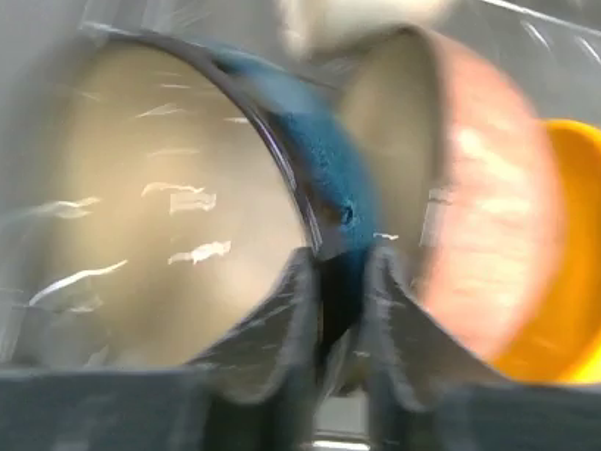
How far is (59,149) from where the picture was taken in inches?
6.91

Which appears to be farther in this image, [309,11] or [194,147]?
[309,11]

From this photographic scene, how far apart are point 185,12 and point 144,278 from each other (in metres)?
0.192

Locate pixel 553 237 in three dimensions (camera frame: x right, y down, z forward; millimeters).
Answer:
(76, 4, 168)

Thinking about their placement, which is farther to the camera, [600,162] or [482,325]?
[600,162]

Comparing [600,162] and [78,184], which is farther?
[600,162]

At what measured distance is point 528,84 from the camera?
36.5cm

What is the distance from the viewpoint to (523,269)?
159 millimetres

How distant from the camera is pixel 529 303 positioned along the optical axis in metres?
0.170

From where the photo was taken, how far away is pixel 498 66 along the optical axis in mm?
362

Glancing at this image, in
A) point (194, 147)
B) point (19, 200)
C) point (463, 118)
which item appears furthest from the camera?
point (19, 200)

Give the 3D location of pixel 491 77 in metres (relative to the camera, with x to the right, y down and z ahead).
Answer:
(0.058, -0.045, 0.168)

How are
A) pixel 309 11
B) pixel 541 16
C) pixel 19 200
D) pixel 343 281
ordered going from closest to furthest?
pixel 343 281 → pixel 309 11 → pixel 19 200 → pixel 541 16

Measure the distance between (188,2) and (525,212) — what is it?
0.244m

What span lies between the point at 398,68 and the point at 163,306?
0.108 meters

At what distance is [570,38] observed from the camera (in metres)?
0.385

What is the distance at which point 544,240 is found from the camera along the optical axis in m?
0.163

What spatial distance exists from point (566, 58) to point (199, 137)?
312mm

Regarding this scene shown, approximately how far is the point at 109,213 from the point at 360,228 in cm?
8.9

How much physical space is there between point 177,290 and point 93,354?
10.0 cm

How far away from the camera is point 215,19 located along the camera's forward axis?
12.82 inches

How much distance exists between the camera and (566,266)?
0.200m

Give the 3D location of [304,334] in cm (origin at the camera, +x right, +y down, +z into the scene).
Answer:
(0.1, 1.7, 9.3)
